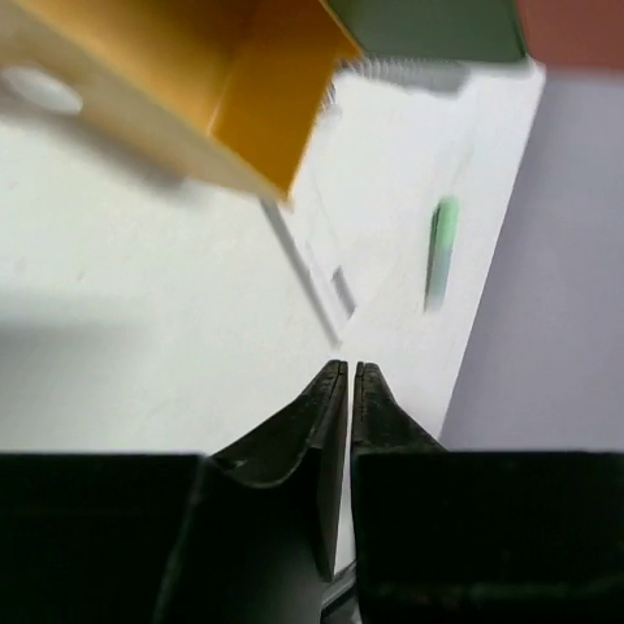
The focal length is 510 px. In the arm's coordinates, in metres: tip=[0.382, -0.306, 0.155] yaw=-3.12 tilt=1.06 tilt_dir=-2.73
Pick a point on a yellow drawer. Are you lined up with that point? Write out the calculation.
Yellow drawer: at (185, 78)
Going straight down, the gripper lands at: (68, 265)
Offset right in the image ≈ 0.073 m
Offset up in the image ≈ 0.065 m
Image right, in the arm's axes = (cos(yaw), sin(yaw)) = (cos(-3.12), sin(-3.12)) = (-1.000, -0.022)
Image up, in the arm's axes = (-sin(yaw), cos(yaw)) = (0.022, -1.000)
Move = offset right × image right + offset up × image up = 0.073 × (-1.000, -0.022) + 0.065 × (0.022, -1.000) = (-0.072, -0.067) m
New position = tip + move = (0.382, -0.306) + (-0.072, -0.067) = (0.310, -0.373) m
Distance to move = √((-0.072)² + (-0.067)²) = 0.098 m
Lined up (within 0.02 m)? 0.098 ≥ 0.02, so no
